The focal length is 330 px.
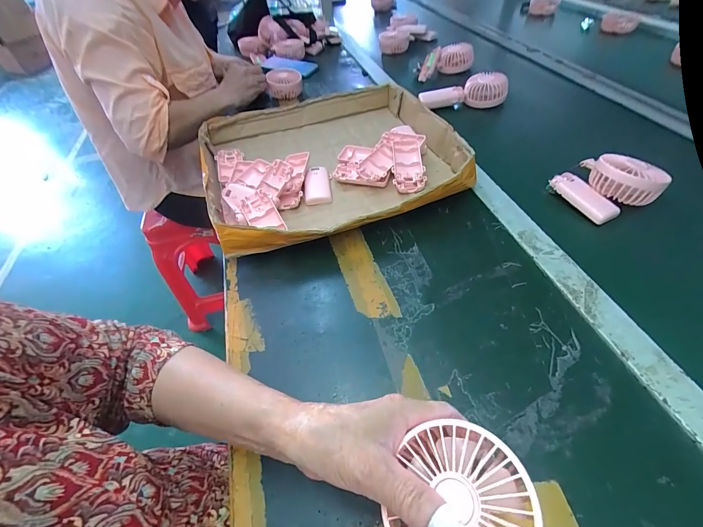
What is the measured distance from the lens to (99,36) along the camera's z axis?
0.55 metres

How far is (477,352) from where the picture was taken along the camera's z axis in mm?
356

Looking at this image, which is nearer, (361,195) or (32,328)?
(32,328)

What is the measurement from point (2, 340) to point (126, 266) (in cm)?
211.7

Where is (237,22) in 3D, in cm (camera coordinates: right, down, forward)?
(-42.7, -90.5, 124.6)

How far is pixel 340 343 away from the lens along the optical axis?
1.238ft

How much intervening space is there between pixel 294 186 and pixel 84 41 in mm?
418

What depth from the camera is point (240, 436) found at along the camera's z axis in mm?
243

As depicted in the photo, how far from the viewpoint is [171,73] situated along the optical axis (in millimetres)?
713

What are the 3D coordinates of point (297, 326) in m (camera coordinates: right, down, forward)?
(-0.065, 0.075, 0.397)

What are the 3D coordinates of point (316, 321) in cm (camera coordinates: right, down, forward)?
(-4.3, 7.0, 39.9)

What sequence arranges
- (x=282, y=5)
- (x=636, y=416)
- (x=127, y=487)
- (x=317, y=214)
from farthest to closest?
(x=282, y=5)
(x=317, y=214)
(x=636, y=416)
(x=127, y=487)

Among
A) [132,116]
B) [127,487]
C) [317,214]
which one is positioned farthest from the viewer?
[132,116]

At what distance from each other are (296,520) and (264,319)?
0.21m

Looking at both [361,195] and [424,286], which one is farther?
[361,195]

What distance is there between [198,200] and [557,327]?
0.86 meters

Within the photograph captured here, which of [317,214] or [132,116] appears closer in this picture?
[317,214]

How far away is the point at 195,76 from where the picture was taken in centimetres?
75.1

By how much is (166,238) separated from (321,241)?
760mm

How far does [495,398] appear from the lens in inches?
12.81

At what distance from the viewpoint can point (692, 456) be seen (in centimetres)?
27.9

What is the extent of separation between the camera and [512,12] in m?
1.60

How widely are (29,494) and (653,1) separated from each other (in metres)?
1.76
